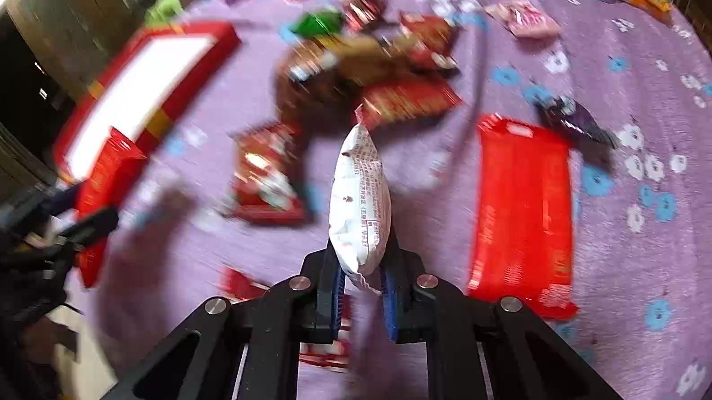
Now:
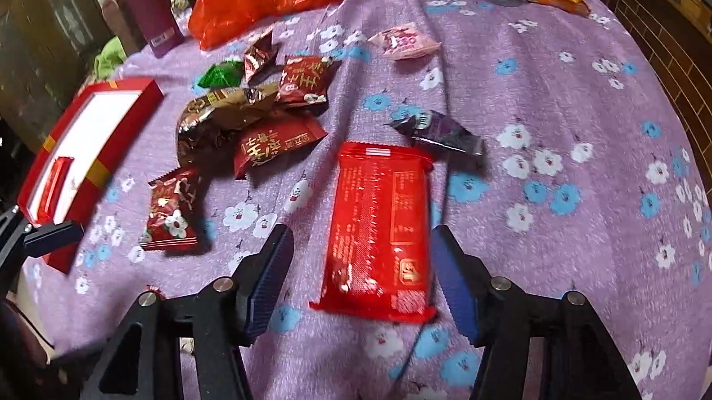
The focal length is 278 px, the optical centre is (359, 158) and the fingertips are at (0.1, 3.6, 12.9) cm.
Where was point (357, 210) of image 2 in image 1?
[507, 192]
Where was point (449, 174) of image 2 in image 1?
[582, 165]
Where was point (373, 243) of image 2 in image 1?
[524, 230]
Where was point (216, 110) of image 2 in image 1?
[346, 58]
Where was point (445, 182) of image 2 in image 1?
[581, 172]
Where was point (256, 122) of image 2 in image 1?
[383, 79]
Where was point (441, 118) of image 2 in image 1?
[579, 105]
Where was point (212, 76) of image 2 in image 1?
[312, 24]
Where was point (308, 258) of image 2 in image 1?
[446, 242]
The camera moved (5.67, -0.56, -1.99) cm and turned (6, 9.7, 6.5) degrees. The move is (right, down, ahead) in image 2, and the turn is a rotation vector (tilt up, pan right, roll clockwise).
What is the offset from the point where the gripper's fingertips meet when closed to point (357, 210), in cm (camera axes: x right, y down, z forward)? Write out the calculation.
In image 1: (507, 192)
Lens distortion: too large to triangulate
Depth ≈ 15.3 cm
Right of the camera = (x − centre x) × depth / focal length = (357 − 359) × 15.3 / 278 = -0.1 cm
Down from the camera = (y − centre y) × depth / focal length = (210 − 158) × 15.3 / 278 = 2.9 cm
Offset = (right, down, depth) − fingertips = (-0.1, 2.9, 15.3) − (0.1, 3.6, 12.9) = (-0.2, -0.7, 2.4) cm
Is that point where the fingertips would close? no
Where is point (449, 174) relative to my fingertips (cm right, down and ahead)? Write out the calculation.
In image 1: (582, 165)
Lens distortion: too large to triangulate
Depth ≈ 17.3 cm
Right of the camera ≈ 5.8 cm
Down from the camera ≈ 1.1 cm
Offset = (right, down, depth) − fingertips = (5.8, 1.1, 17.3) − (0.1, 3.6, 12.9) = (5.7, -2.5, 4.4) cm
Is that point where the fingertips would close? no
